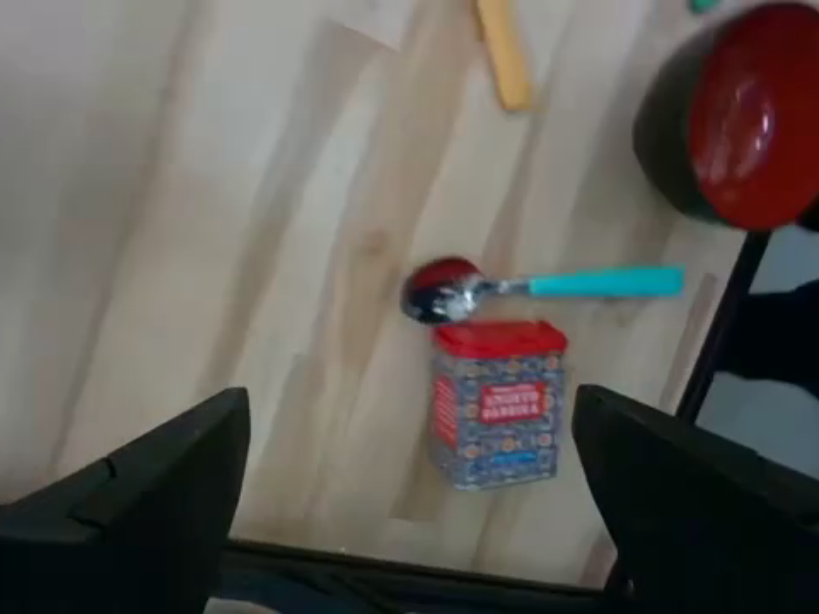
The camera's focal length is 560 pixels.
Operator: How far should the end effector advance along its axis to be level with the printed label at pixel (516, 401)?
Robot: 0.165m.
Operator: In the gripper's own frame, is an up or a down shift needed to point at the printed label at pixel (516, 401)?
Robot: Down.
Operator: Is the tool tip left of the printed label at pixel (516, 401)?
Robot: Yes.
